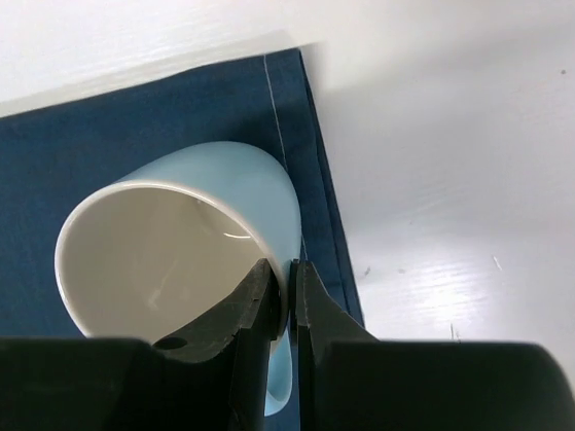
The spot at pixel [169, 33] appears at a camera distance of 23 centimetres.
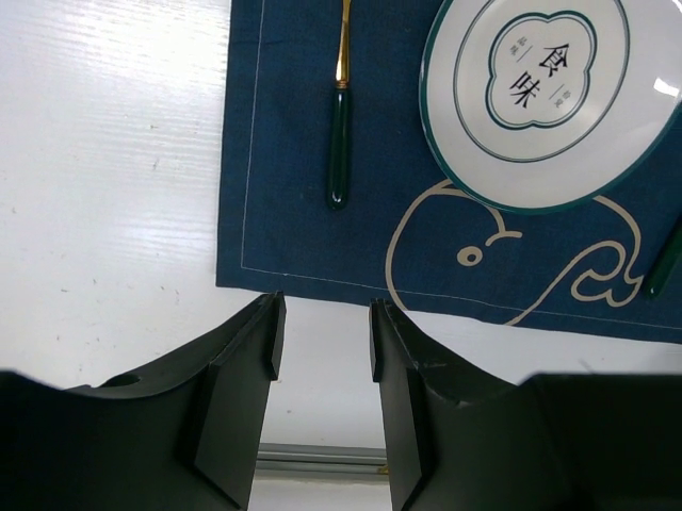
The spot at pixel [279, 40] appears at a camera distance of 26 centimetres.
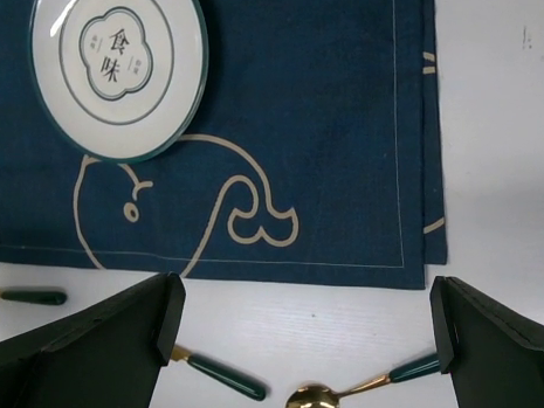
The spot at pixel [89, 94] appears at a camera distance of 43 centimetres.
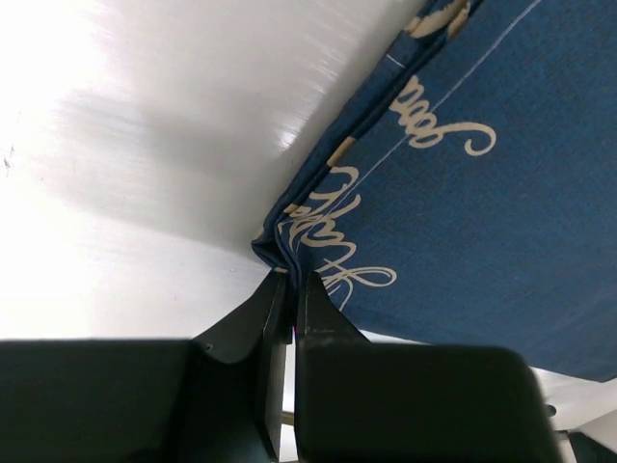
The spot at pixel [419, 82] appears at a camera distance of 10 centimetres.
